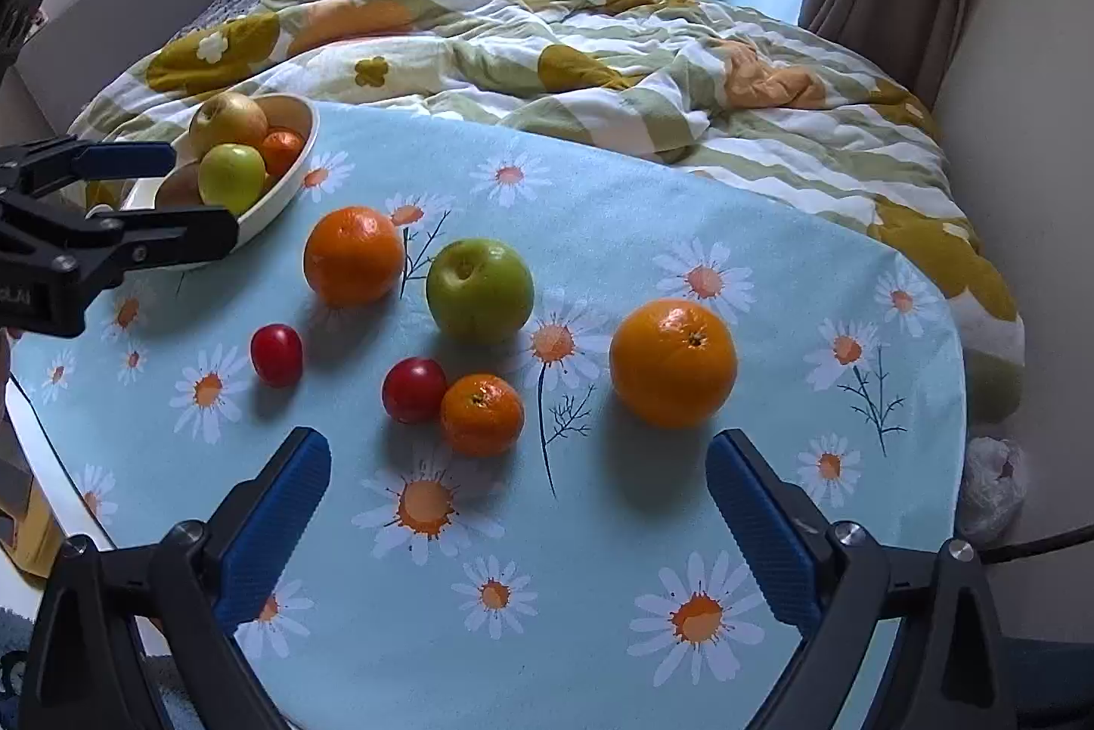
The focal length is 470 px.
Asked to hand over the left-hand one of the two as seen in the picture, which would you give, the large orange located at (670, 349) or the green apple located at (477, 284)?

the green apple

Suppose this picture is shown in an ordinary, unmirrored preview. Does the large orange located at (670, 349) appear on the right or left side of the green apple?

right

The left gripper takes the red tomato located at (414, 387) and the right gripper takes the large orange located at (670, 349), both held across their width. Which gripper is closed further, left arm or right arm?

left arm

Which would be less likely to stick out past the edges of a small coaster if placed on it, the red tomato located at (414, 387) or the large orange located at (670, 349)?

the red tomato

